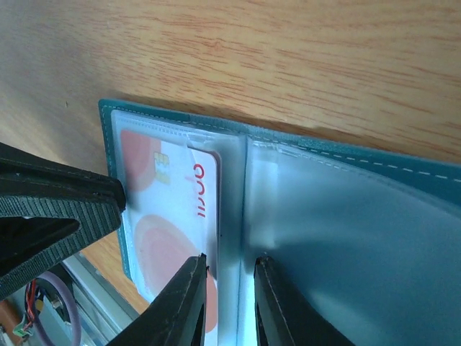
does the gripper need to shift right to line up with the pale credit card
Answer yes or no.
No.

does the gripper need to shift right to line up with the card holder seen at [361, 223]
Answer yes or no.
Yes.

In the wrist camera, up or down from the end effector centerline, how far is the card holder seen at [361, 223]? Round it.
Up by 1 inch.

